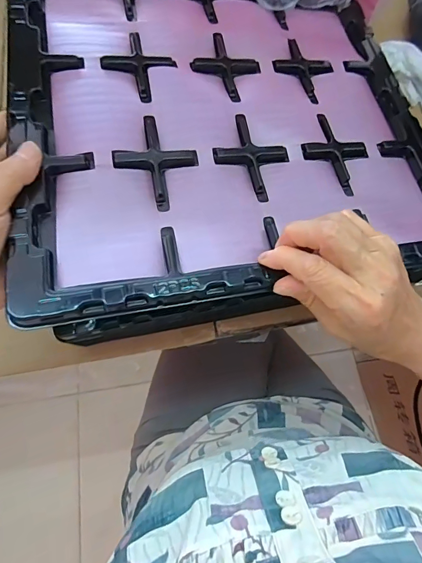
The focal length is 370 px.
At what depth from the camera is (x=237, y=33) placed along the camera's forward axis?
355mm

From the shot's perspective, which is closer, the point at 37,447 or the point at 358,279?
the point at 358,279

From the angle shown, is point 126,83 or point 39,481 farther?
point 39,481

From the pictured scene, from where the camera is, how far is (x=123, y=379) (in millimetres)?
1091

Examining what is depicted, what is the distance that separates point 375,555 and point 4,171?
313mm

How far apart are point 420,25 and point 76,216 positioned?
502 millimetres

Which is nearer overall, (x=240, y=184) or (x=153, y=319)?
(x=240, y=184)

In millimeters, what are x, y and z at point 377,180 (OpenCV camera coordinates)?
(154, -95, 329)

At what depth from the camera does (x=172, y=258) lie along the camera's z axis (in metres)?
0.273

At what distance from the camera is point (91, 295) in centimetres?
24.9

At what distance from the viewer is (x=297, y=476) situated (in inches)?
11.07

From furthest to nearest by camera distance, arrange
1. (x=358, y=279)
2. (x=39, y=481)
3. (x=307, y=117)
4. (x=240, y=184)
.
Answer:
(x=39, y=481)
(x=307, y=117)
(x=240, y=184)
(x=358, y=279)

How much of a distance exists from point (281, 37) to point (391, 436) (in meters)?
1.011

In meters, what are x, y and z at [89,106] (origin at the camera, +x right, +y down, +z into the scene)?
(-0.100, -0.147, 0.300)

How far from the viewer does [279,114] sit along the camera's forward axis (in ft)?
1.091

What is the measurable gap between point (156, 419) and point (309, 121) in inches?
16.31

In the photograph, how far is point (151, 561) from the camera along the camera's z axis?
0.249 m

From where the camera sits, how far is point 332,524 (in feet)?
0.798

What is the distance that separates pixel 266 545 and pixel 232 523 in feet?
0.082

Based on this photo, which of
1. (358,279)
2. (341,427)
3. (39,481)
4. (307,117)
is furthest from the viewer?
(39,481)

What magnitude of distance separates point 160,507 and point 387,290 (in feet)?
0.705

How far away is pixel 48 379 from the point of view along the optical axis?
1047 mm

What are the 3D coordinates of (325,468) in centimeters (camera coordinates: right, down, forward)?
(8.4, 13.3, 28.4)
